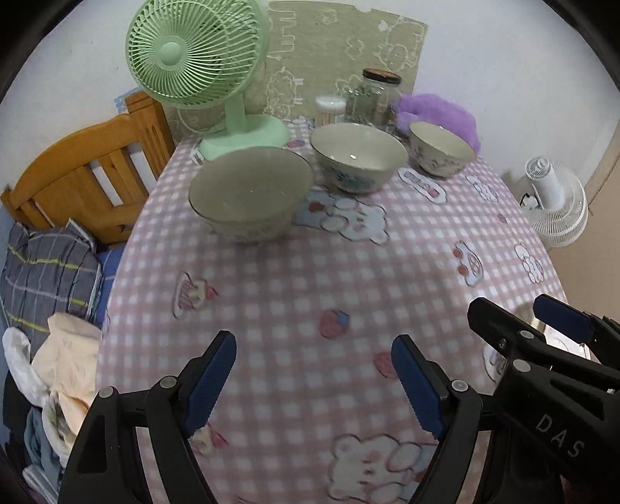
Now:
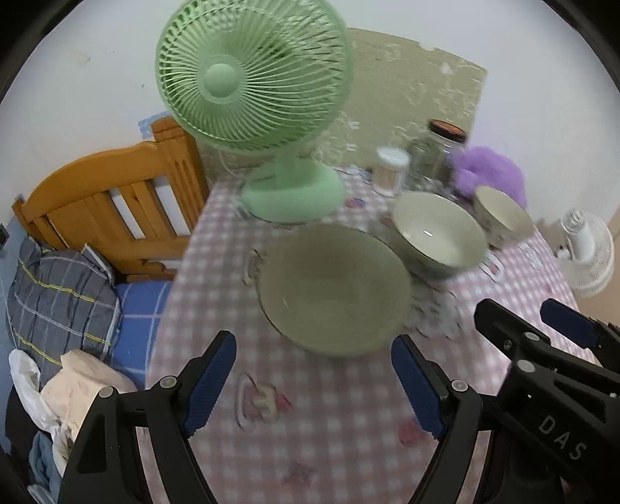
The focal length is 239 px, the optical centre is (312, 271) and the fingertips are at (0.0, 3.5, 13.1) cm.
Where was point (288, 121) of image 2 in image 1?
[222, 75]
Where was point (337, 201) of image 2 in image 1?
[280, 143]
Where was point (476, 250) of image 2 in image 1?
[397, 162]
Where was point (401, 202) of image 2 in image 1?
[323, 130]
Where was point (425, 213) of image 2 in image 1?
[349, 139]
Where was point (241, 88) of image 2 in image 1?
[185, 57]
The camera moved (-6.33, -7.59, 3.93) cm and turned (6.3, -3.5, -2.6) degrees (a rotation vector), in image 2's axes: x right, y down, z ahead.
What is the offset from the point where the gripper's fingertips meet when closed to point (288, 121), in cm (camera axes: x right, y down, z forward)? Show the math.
Same point in image 1: (222, 75)
Lens distortion: too large to triangulate
Depth ~ 18.9 cm
Right of the camera ~ -2.2 cm
Down from the camera ~ -13.9 cm
Offset = (right, down, depth) - fingertips = (-2.2, -13.9, 18.9) - (0.0, 3.5, 13.1) = (-2.2, -17.4, 5.8) cm
Is that point where the fingertips would close? no
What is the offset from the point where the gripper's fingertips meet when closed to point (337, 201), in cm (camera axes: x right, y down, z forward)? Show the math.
Same point in image 1: (280, 143)
Lens distortion: too large to triangulate
Depth ~ 35.2 cm
Right of the camera ~ 3.9 cm
Down from the camera ~ -10.6 cm
Offset = (right, down, depth) - fingertips = (3.9, -10.6, 35.2) - (0.0, 3.5, 13.1) = (3.9, -14.1, 22.1) cm
Is that point where the fingertips would close? no
